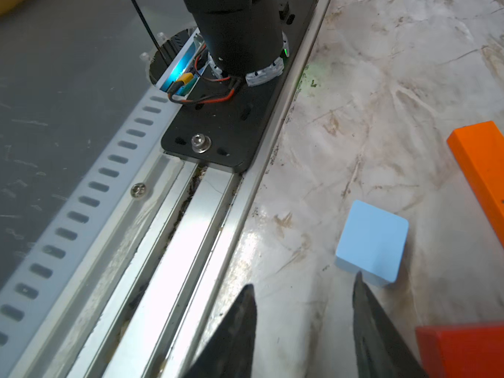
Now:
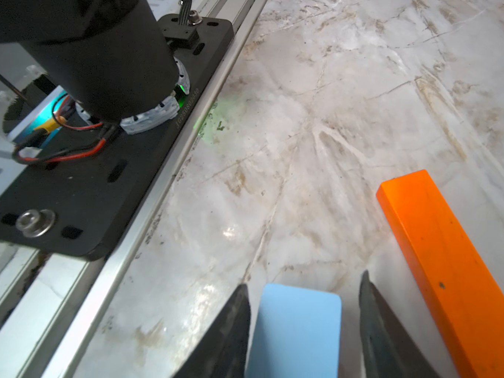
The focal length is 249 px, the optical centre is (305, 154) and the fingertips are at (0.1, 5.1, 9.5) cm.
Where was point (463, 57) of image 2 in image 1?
out of view
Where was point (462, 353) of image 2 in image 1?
out of view
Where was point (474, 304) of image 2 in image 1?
out of view
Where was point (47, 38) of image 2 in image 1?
[219, 9]
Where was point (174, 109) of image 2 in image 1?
[281, 68]
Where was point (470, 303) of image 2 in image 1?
out of view
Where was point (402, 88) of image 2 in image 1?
[469, 55]
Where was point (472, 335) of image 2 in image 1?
out of view
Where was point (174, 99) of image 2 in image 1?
[282, 60]
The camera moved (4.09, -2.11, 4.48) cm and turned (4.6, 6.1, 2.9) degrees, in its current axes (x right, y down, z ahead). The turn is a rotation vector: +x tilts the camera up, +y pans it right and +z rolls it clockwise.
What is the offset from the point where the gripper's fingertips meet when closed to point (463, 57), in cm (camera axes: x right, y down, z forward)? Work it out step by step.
In image 1: out of view, so can't triangulate
Depth by eye: about 21.7 cm
Right of the camera: about 13.7 cm
Down from the camera: about -7.9 cm
From the fingertips = (right, down, depth) - fingertips = (13.7, -7.9, 21.7) - (0.1, 5.1, 9.5) = (13.6, -13.0, 12.2) cm
Between the fingers? no
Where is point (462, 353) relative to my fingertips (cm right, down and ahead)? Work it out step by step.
In image 1: out of view, so can't triangulate
Depth by eye: about 9.8 cm
Right of the camera: about 6.2 cm
Down from the camera: about 7.3 cm
From the fingertips = (right, down, depth) - fingertips = (6.2, 7.3, 9.8) - (0.1, 5.1, 9.5) = (6.1, 2.2, 0.3) cm
Between the fingers? no
